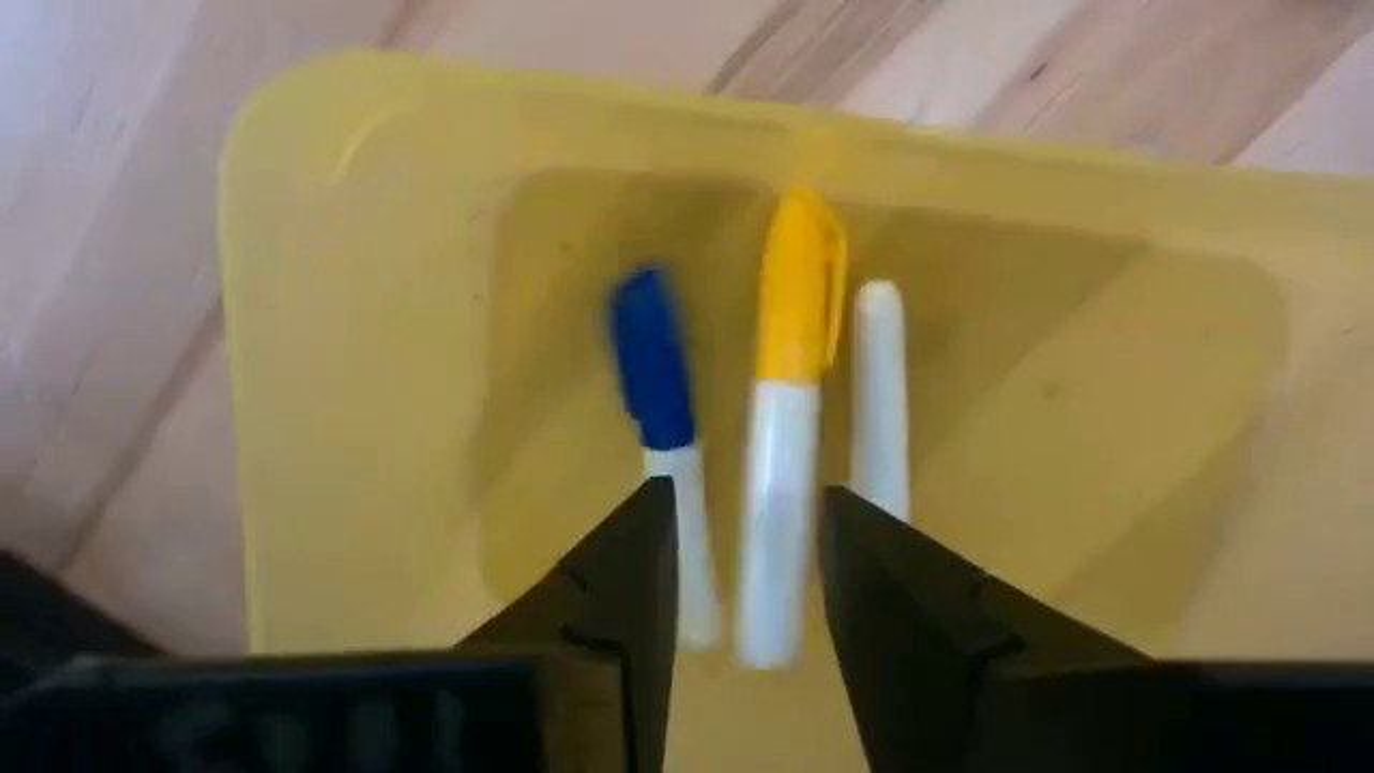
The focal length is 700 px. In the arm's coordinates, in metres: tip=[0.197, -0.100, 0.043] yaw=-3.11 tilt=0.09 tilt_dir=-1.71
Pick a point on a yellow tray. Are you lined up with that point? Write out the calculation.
Yellow tray: at (346, 323)
Spot straight below the gripper: (755, 505)
Gap right in the image ≈ -0.085 m
Gap up in the image ≈ 0.022 m
Image right, in the arm's axes = (cos(yaw), sin(yaw)) = (cos(-3.11), sin(-3.11)) = (-1.000, -0.032)
Image up, in the arm's axes = (-sin(yaw), cos(yaw)) = (0.032, -1.000)
Move = gap right * image right + gap up * image up = -0.085 * (-1.000, -0.032) + 0.022 * (0.032, -1.000) = (0.086, -0.019) m
Target = tip + move = (0.197, -0.100) + (0.086, -0.019) = (0.283, -0.119) m
Distance to move = sqrt(0.086^2 + (-0.019)^2) = 0.088 m
Lined up (within 0.02 m)? 0.088 >= 0.02, so no
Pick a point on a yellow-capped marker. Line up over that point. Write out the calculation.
Yellow-capped marker: at (793, 323)
Spot straight below the gripper: (755, 505)
Gap right in the image ≈ 0.008 m
Gap up in the image ≈ 0.028 m
Image right, in the arm's axes = (cos(yaw), sin(yaw)) = (cos(-3.11), sin(-3.11)) = (-1.000, -0.032)
Image up, in the arm's axes = (-sin(yaw), cos(yaw)) = (0.032, -1.000)
Move = gap right * image right + gap up * image up = 0.008 * (-1.000, -0.032) + 0.028 * (0.032, -1.000) = (-0.007, -0.028) m
Target = tip + move = (0.197, -0.100) + (-0.007, -0.028) = (0.190, -0.128) m
Distance to move = sqrt((-0.007)^2 + (-0.028)^2) = 0.029 m
Lined up to begin with (within 0.02 m)? 0.029 >= 0.02, so no
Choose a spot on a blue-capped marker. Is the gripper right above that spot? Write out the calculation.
Blue-capped marker: at (647, 374)
Spot straight below the gripper: (755, 505)
Gap right in the image ≈ -0.019 m
Gap up in the image ≈ 0.015 m
Image right, in the arm's axes = (cos(yaw), sin(yaw)) = (cos(-3.11), sin(-3.11)) = (-1.000, -0.032)
Image up, in the arm's axes = (-sin(yaw), cos(yaw)) = (0.032, -1.000)
Move = gap right * image right + gap up * image up = -0.019 * (-1.000, -0.032) + 0.015 * (0.032, -1.000) = (0.019, -0.014) m
Target = tip + move = (0.197, -0.100) + (0.019, -0.014) = (0.216, -0.114) m
Distance to move = sqrt(0.019^2 + (-0.014)^2) = 0.024 m
Lined up (within 0.02 m)? 0.024 >= 0.02, so no
